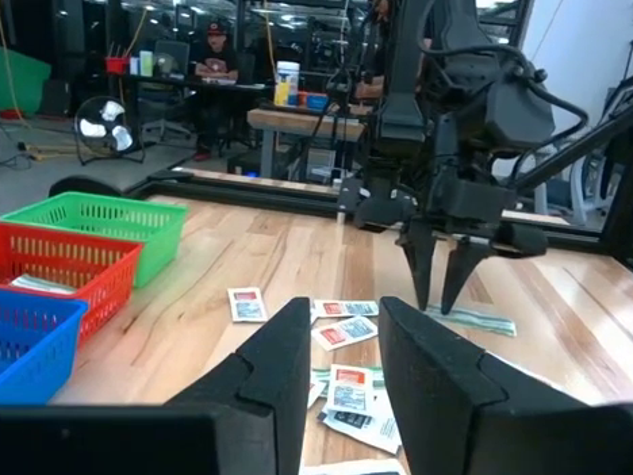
Behind the spot at pixel <202, 242>, at a greater camera distance, sits the spot at pixel <246, 95>, by 3.07 metres.
From the lens, the spot at pixel <387, 260> is about 0.56 metres away.
The z-distance from the camera to the spot at pixel <125, 161> is 3.81 metres.
